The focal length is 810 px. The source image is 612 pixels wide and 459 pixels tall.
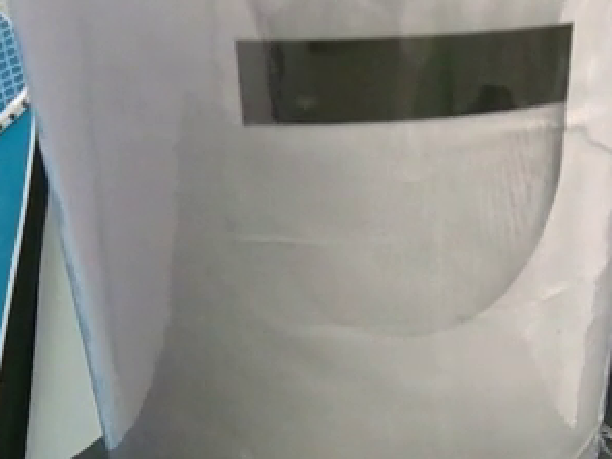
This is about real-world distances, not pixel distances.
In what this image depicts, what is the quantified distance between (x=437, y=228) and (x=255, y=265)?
0.016 meters

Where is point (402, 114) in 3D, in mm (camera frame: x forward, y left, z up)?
(65, -8, 9)

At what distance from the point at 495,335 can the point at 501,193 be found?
1.4cm

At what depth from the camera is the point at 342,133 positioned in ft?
0.215

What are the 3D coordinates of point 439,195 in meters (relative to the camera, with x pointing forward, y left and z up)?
(0.068, -0.011, 0.003)

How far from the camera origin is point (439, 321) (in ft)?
0.236

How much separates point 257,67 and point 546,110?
0.024 metres

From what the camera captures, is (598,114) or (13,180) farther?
(13,180)

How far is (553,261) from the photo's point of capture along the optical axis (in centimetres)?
7.4

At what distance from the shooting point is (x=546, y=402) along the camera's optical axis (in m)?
0.081

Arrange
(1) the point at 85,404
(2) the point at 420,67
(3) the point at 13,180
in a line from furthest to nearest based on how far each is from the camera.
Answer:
(3) the point at 13,180 > (1) the point at 85,404 > (2) the point at 420,67

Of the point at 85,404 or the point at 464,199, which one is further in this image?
the point at 85,404

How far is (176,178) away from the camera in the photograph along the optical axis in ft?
0.234

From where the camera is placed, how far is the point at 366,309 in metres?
0.071

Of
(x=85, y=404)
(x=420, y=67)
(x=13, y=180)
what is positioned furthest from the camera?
(x=13, y=180)

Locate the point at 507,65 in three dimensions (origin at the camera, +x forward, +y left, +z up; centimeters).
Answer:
(6.5, -1.6, 1.3)

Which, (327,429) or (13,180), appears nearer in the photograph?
(327,429)

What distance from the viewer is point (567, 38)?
6.7 centimetres

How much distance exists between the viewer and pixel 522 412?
0.079 meters

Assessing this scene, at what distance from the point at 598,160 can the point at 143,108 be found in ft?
0.134

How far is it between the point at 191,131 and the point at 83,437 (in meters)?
0.372

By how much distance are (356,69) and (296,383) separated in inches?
1.14

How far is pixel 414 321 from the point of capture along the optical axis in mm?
72
